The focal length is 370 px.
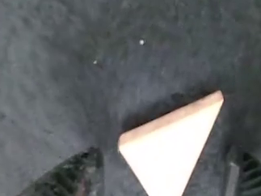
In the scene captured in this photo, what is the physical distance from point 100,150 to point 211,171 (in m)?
0.038

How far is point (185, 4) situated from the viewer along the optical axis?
101 mm

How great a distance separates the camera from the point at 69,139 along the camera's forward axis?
122 millimetres

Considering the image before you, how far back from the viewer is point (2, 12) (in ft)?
0.348

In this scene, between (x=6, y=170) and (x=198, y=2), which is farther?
(x=6, y=170)

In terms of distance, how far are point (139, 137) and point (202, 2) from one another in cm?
4.3

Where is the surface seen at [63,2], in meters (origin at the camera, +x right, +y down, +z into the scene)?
(-0.019, -0.027, 0.104)

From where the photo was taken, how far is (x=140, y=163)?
0.116 m

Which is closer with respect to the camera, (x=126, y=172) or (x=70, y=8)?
(x=70, y=8)

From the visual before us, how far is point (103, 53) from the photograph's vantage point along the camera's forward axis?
0.109 meters

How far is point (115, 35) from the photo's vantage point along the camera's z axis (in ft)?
0.349

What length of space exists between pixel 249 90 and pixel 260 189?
1.13 inches

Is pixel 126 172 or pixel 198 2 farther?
pixel 126 172

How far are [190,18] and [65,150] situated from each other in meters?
0.060

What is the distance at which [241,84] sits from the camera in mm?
110

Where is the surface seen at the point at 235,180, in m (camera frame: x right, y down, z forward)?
(0.031, 0.024, 0.108)

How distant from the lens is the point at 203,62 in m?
0.108
